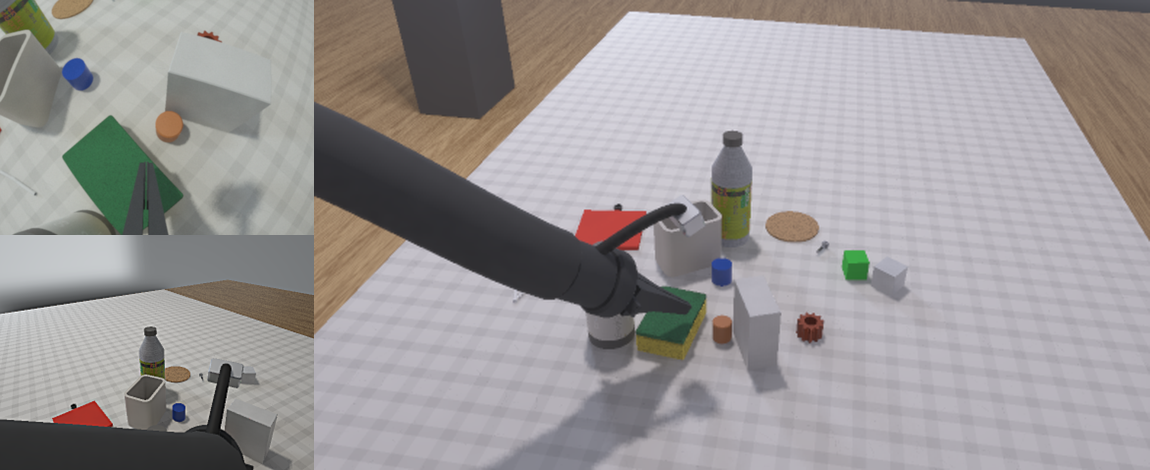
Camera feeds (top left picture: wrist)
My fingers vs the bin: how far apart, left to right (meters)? left 0.126 metres
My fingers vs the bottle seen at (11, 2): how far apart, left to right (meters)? left 0.157 metres
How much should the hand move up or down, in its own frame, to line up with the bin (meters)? up 0.048 metres
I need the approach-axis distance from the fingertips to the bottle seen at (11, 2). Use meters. ~0.092 metres
